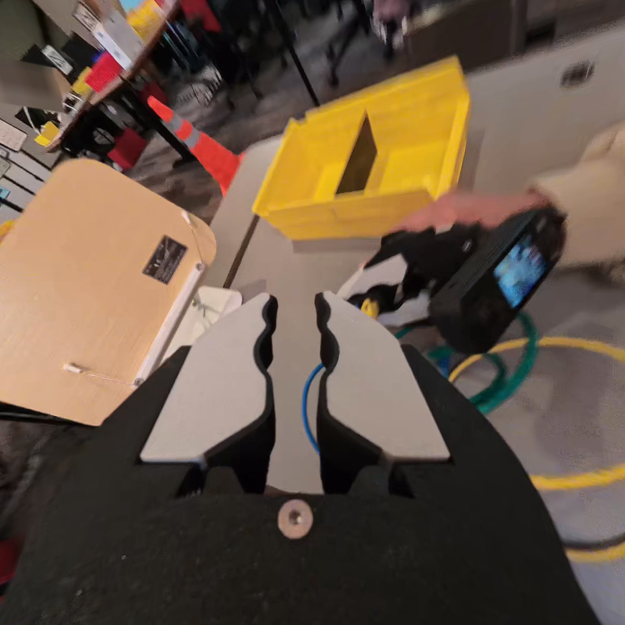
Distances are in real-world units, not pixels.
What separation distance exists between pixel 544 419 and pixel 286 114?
254.6 centimetres

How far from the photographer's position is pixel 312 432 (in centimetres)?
38.4

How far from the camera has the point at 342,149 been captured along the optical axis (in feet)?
1.847

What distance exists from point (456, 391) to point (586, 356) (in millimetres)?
302

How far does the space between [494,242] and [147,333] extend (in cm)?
43.8

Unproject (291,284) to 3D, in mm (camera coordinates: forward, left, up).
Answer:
(518, 40, 49)

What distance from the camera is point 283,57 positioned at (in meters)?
2.627

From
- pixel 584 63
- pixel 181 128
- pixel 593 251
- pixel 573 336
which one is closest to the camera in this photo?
pixel 593 251

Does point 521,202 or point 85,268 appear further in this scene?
point 85,268

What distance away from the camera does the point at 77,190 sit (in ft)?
1.295

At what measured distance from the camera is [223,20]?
7.122 ft

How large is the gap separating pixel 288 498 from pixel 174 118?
205.3 centimetres

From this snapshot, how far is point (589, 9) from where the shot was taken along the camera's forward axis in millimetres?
1297

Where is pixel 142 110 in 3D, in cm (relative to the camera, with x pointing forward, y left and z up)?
(236.4, 141.4, 166.2)

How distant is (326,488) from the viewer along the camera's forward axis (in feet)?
1.125

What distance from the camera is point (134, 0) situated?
4866 millimetres
